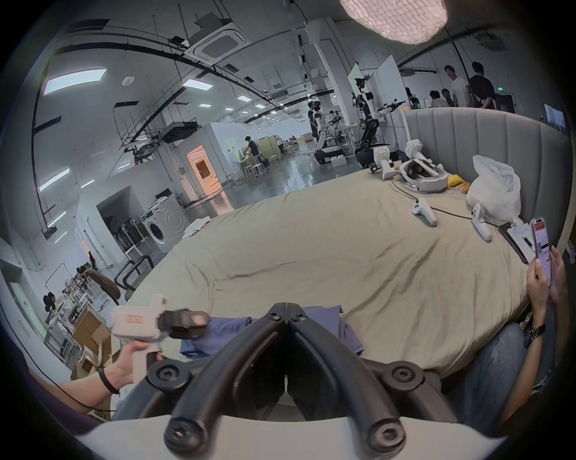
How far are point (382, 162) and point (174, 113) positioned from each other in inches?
333.52

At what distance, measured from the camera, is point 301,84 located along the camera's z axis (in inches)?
227.50

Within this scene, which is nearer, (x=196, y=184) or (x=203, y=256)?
(x=203, y=256)

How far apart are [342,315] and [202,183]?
8.343 meters

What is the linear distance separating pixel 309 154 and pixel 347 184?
5.550 m

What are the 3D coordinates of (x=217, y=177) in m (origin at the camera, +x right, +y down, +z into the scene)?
(-3.190, -2.372, 6.994)

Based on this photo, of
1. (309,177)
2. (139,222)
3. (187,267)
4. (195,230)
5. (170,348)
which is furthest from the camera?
(139,222)

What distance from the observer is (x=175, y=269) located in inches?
34.33

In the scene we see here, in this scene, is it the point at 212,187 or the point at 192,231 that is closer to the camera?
the point at 192,231

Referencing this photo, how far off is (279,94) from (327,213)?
7.994m

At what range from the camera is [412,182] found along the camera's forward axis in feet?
2.253

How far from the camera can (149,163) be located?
18.623 feet

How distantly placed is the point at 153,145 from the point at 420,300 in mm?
8595

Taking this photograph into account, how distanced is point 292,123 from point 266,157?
1910mm

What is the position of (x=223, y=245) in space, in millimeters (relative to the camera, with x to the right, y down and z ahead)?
(-360, 83, 901)

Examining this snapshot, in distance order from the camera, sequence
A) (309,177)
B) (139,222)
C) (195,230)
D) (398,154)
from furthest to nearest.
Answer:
(139,222)
(309,177)
(398,154)
(195,230)

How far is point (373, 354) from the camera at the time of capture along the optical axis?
24.4cm

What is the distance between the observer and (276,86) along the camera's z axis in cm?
588.4

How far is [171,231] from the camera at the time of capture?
2.354 m

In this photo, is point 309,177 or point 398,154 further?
point 309,177

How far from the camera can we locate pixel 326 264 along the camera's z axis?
1.668 feet

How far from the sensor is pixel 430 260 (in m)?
0.353

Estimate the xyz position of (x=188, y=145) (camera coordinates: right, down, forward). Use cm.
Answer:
(-453.7, -384.2, 629.5)
